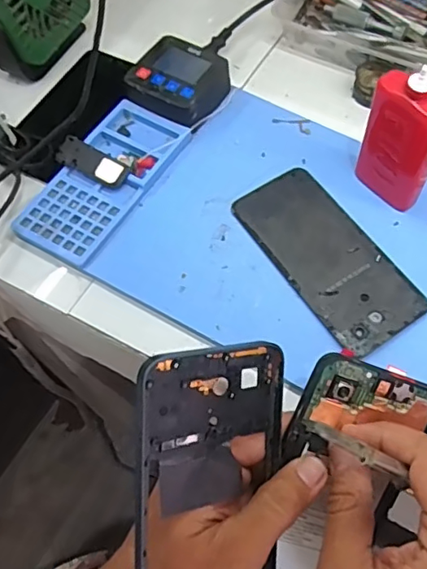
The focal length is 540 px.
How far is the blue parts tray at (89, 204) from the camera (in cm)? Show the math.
Edges: (159, 116), (45, 251)
Real size ≈ 14.3 cm
Apparent size = √((159 - 45)² + (251 - 116)²) = 177 px
Depth = focal length · real size / apparent size = 540 · 14.3 / 177 = 43.6 cm
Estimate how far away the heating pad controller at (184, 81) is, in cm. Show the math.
Edges: (139, 60), (222, 101)
Real size ≈ 8.1 cm
Apparent size = √((222 - 139)² + (101 - 60)²) = 93 px
Depth = focal length · real size / apparent size = 540 · 8.1 / 93 = 47.0 cm
